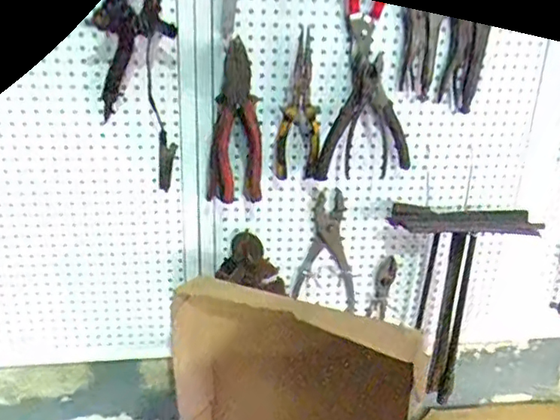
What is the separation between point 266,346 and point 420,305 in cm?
35.3

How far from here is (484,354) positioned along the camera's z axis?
1.096 meters

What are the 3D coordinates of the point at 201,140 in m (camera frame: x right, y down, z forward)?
(-0.109, -0.096, 0.800)

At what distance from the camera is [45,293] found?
862 mm

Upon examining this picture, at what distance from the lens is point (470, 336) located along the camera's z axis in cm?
106.9

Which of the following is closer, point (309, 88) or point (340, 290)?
point (309, 88)

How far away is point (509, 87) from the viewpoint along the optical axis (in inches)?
31.73

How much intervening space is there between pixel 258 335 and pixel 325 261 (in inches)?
8.88

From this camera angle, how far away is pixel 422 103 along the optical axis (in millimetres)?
797

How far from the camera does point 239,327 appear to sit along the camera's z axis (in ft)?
2.359

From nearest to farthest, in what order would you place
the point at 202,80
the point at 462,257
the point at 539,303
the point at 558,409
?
1. the point at 202,80
2. the point at 462,257
3. the point at 539,303
4. the point at 558,409

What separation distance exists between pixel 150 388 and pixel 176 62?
1.884 feet

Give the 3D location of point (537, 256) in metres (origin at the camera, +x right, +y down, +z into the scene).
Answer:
(0.423, 0.076, 0.952)

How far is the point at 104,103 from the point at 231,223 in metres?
0.245

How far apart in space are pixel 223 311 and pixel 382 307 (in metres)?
0.321

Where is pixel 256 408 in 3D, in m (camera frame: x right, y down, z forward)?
(-0.031, 0.261, 0.761)

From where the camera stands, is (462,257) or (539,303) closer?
(462,257)

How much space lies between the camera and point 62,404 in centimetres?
100.3

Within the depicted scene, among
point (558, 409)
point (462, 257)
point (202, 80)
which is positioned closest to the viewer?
point (202, 80)

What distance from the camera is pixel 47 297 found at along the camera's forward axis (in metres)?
0.865

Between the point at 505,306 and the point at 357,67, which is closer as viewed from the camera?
the point at 357,67

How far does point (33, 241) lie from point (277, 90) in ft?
1.338

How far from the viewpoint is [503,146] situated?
83.4 centimetres
